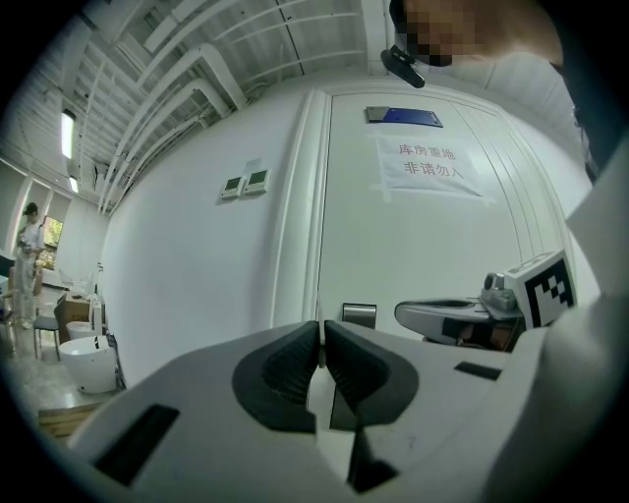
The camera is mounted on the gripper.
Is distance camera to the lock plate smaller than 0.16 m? No
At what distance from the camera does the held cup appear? No held cup visible
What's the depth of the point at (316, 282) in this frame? Around 0.325 m
